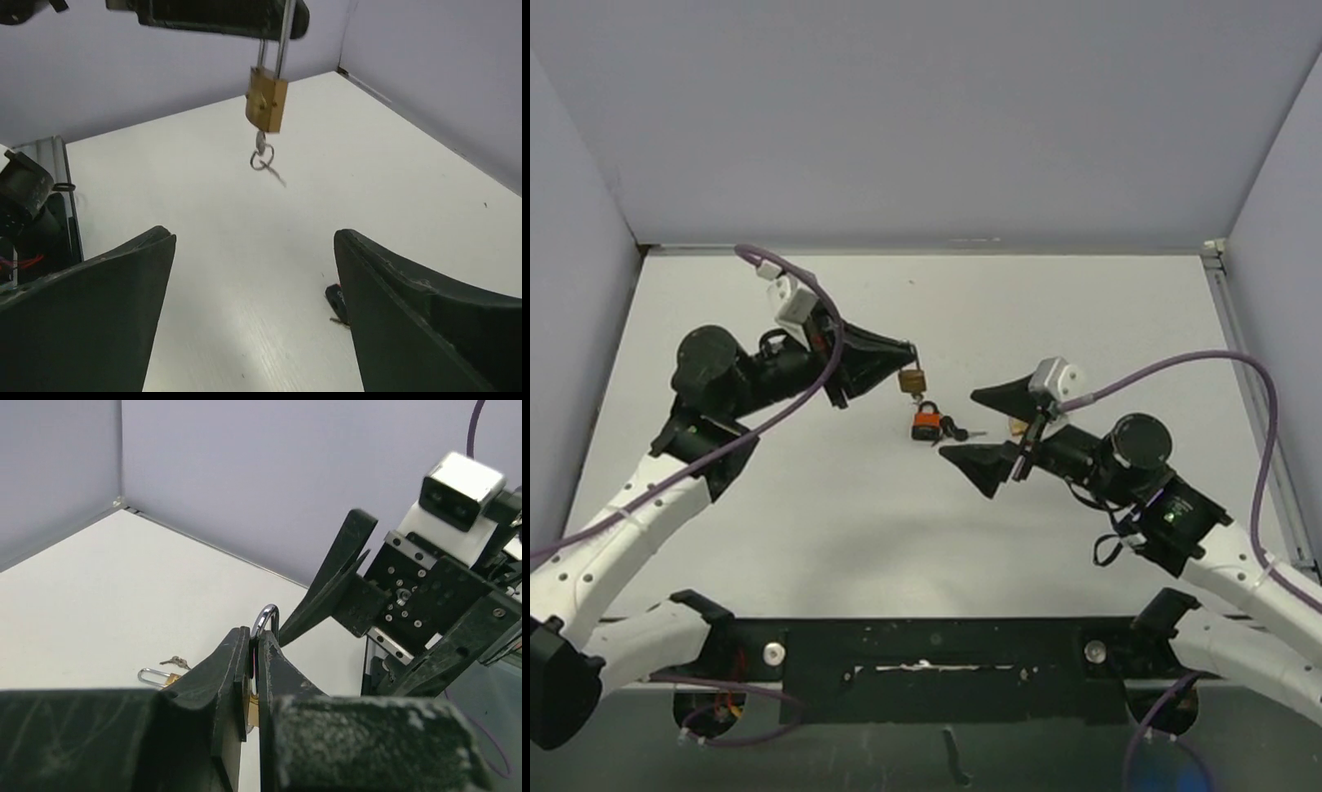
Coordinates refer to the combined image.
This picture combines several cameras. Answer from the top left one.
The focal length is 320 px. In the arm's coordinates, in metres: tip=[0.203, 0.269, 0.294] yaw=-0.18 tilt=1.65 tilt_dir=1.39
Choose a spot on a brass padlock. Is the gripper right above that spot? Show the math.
Brass padlock: at (268, 99)
Where the gripper would land: (259, 391)
Gap right in the picture ≈ 0.007 m
Gap up in the picture ≈ 0.048 m
Picture right, in the arm's axes = (cos(yaw), sin(yaw)) = (cos(-0.18), sin(-0.18)) = (0.984, -0.179)
Picture up, in the arm's axes = (-sin(yaw), cos(yaw)) = (0.179, 0.984)
Move = gap right * picture right + gap up * picture up = 0.007 * (0.984, -0.179) + 0.048 * (0.179, 0.984) = (0.015, 0.046) m
Target = tip + move = (0.203, 0.269) + (0.015, 0.046) = (0.218, 0.315) m
Length of the move = sqrt(0.015^2 + 0.046^2) = 0.048 m
Lined up (within 0.02 m)? 0.048 >= 0.02, so no
